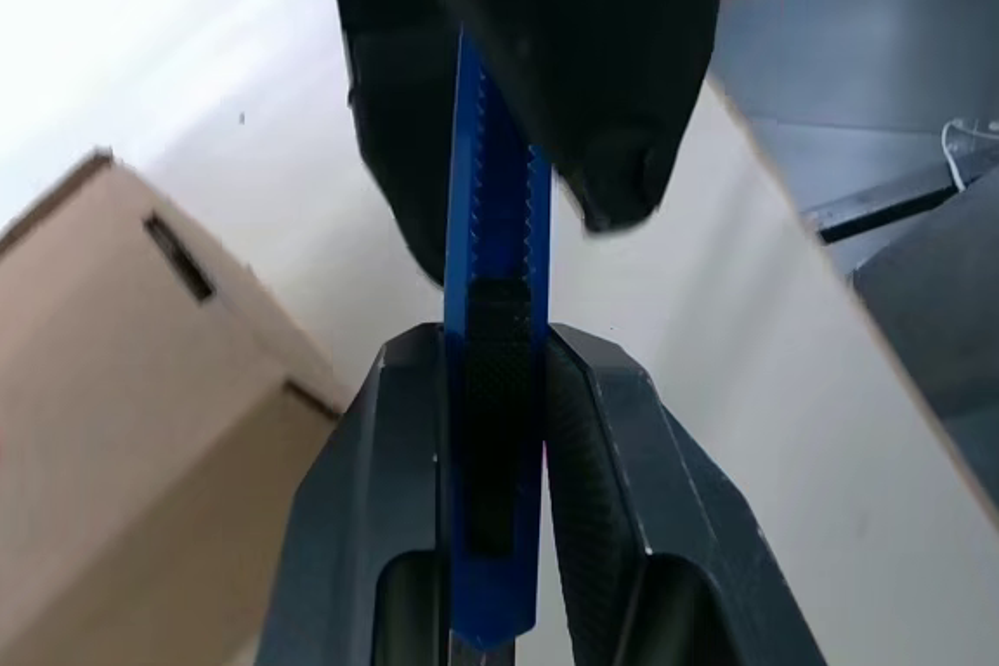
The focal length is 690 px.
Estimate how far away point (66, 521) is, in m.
0.12
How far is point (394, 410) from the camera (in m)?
0.07
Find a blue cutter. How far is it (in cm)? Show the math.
Pixel: (496, 233)
Edge pixels: (447, 340), (546, 341)
Size in pixels = sqrt((546 - 447)**2 + (341 - 340)**2) = 99 px
Real size ~ 1.3 cm
Distance = focal length * real size / size in pixels = 690 * 1.3 / 99 = 9.1 cm
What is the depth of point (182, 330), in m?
0.13
